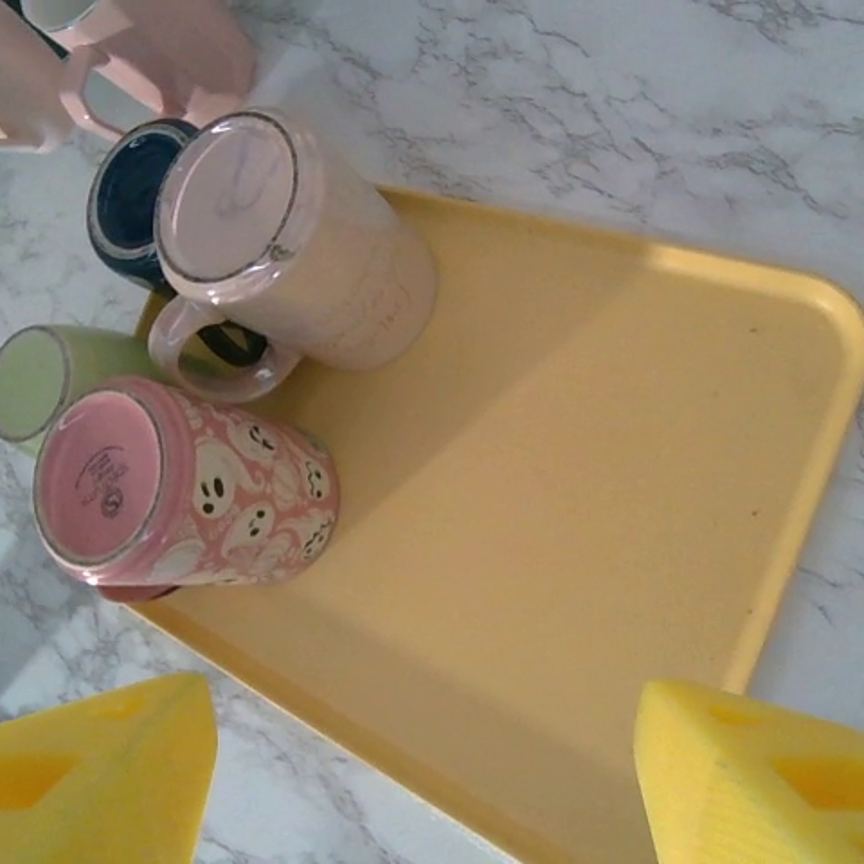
Is the navy mug at (126, 184) beyond where the jaws end up after a 55 centimetres advance along their pointing direction? True or false?
=> False
Compare the pink ghost-print mug at (162, 486) and the light pink mug at (179, 58): which is nearer the fingertips?
=> pink ghost-print mug
How far in front of the end effector tip, along its axis, is the yellow tray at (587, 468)? (in cm) Just the number.
=> 21.5
Robot, how far up or down in your own frame do you need to shift to line up with the navy mug at (126, 184)? (in cm) Just the number. Count down as positive.
=> -4.0
Should the TCP slide left or right to align with the yellow tray?
=> right
Would lining up on the navy mug at (126, 184) mean heading right? True or false?
=> False
